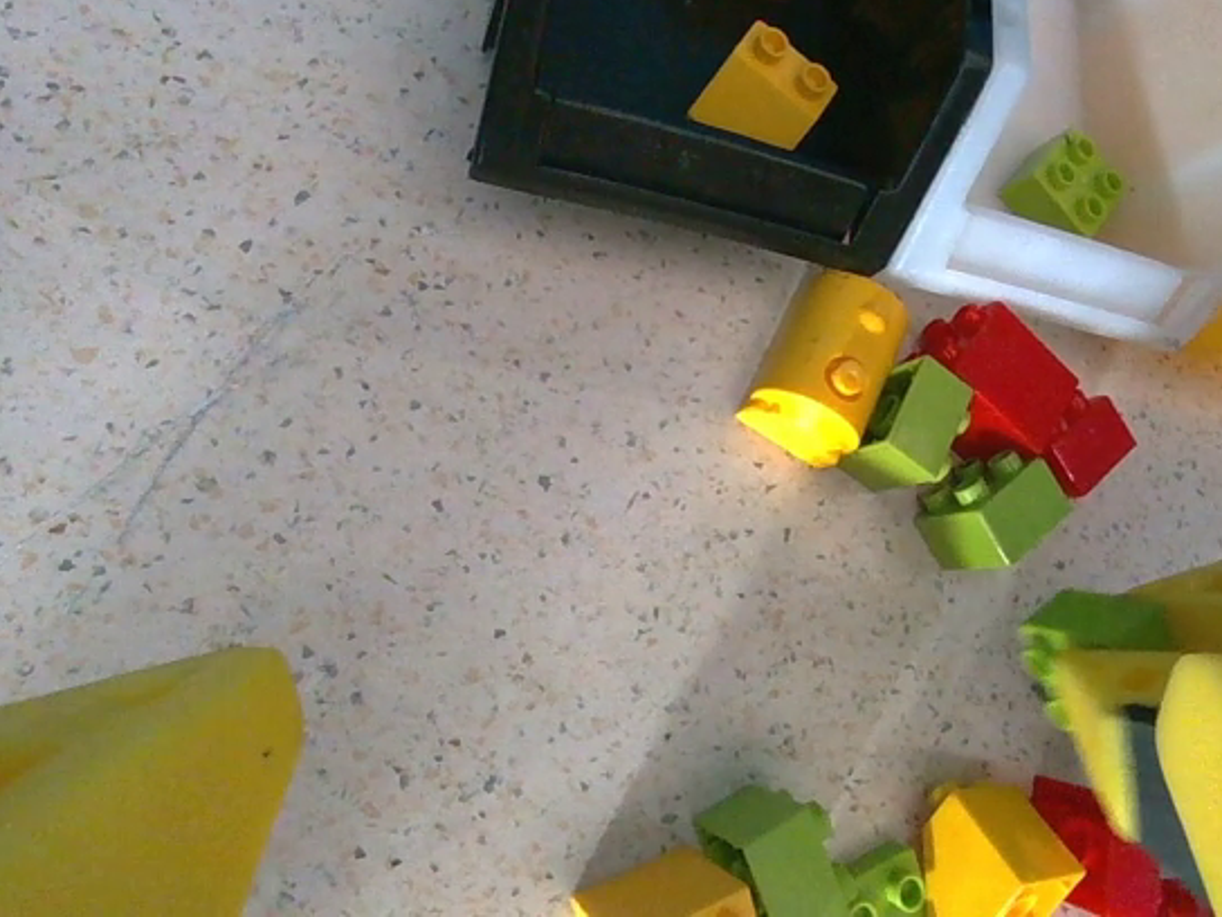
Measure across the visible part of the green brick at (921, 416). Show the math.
True span: about 4.0 cm
Endpoints: (880, 489), (947, 372)
Apparent span = sqrt((947 - 880)^2 + (489 - 372)^2) = 135 px
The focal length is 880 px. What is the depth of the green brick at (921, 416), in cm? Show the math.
Distance from the camera = focal length * true span / apparent span = 880 * 4.0 / 135 = 26.1 cm
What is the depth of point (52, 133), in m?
0.206
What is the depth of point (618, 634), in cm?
23.1
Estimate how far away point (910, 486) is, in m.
0.278
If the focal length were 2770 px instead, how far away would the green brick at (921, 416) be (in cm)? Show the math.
Distance from the camera = focal length * true span / apparent span = 2770 * 4.0 / 135 = 82.1 cm
